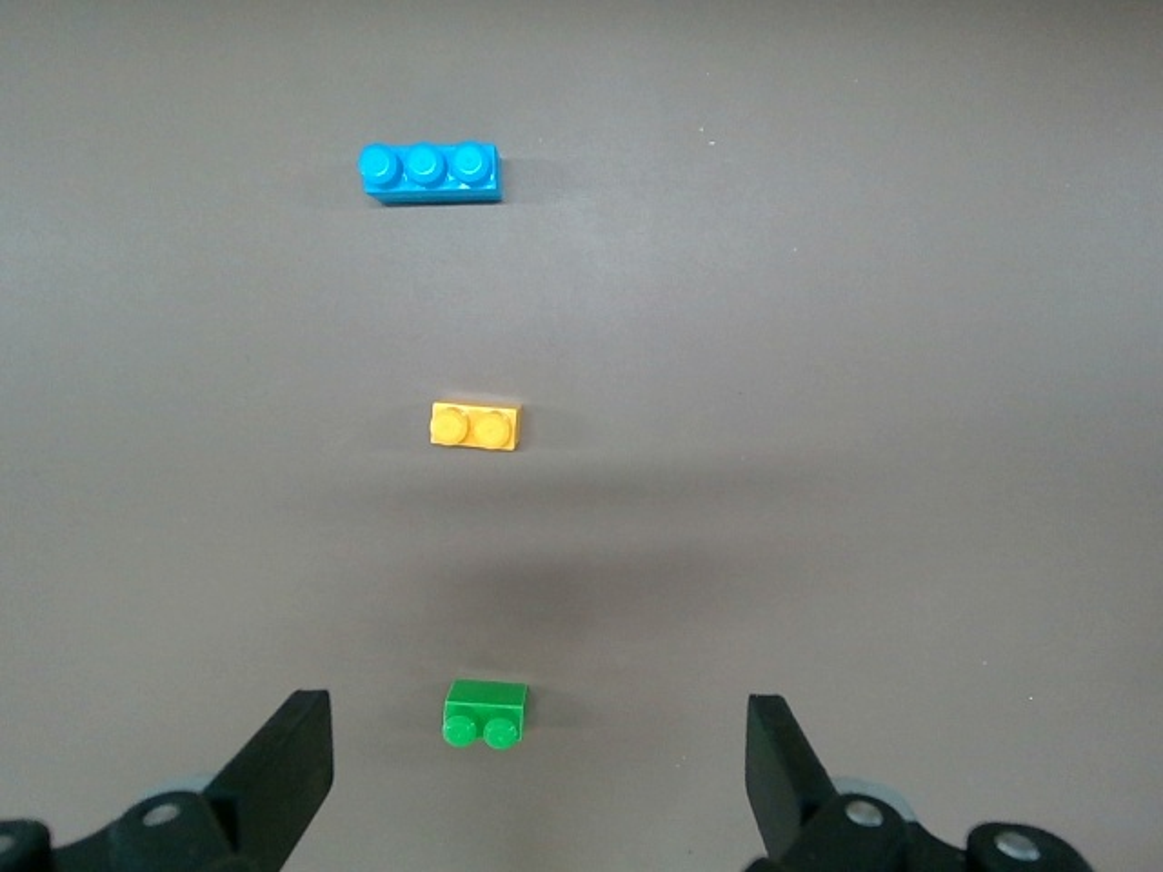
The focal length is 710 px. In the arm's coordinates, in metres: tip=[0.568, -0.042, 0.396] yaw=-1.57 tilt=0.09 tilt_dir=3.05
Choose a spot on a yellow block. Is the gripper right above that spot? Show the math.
Yellow block: pixel (491, 427)
Where the gripper would land: (578, 433)
Offset right in the image ≈ -0.063 m
Offset up in the image ≈ 0.012 m
Image right, in the arm's axes = (cos(yaw), sin(yaw)) = (cos(-1.57), sin(-1.57)) = (0.001, -1.000)
Image up, in the arm's axes = (-sin(yaw), cos(yaw)) = (1.000, 0.001)
Move = offset right · image right + offset up · image up = -0.063 · (0.001, -1.000) + 0.012 · (1.000, 0.001) = (0.012, 0.063) m
Target = tip + move = (0.568, -0.042) + (0.012, 0.063) = (0.580, 0.021) m
Length of the move = √(0.012² + 0.063²) = 0.064 m
Lined up (within 0.02 m)? 0.064 ≥ 0.02, so no
